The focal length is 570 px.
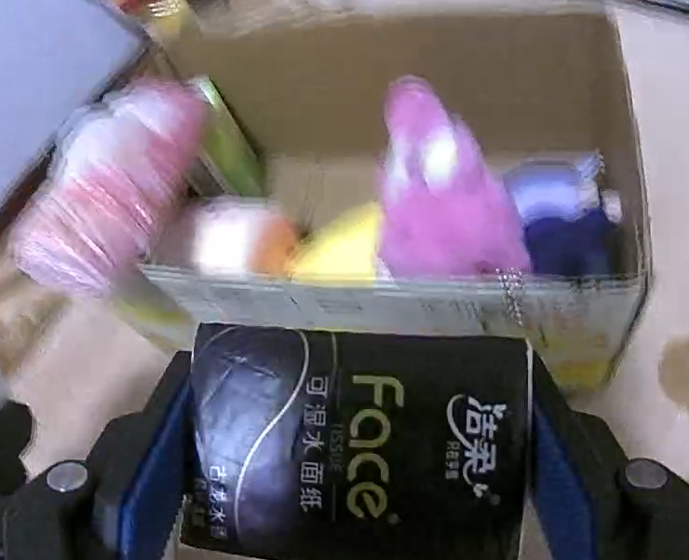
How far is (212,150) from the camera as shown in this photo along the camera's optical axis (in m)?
0.29

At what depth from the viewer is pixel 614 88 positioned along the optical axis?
0.704 ft

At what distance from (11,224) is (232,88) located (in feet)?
3.41

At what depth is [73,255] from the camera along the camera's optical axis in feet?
0.59

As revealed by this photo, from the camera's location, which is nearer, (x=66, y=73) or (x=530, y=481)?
(x=530, y=481)

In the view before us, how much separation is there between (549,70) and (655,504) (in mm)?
237

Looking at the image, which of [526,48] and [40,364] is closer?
[526,48]

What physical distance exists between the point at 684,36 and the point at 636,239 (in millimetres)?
289

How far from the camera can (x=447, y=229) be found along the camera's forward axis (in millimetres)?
175

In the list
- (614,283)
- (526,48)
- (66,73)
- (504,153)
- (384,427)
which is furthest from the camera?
(66,73)

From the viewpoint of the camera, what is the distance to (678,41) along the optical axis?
0.34 meters

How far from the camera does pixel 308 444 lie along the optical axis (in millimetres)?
94

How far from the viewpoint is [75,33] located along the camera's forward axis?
1071mm

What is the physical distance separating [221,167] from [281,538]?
0.24 meters

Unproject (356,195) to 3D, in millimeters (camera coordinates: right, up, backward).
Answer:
(7, 48, -327)

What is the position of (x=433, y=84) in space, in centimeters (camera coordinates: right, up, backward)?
(4.6, 10.0, -28.0)

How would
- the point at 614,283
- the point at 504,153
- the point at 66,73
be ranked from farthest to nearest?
the point at 66,73, the point at 504,153, the point at 614,283

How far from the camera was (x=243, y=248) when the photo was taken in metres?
0.24

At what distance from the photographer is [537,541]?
21.5 centimetres

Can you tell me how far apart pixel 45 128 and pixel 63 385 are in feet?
3.33

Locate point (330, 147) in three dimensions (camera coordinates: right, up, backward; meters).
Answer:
(-0.008, 0.080, -0.341)

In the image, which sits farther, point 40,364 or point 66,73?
point 66,73
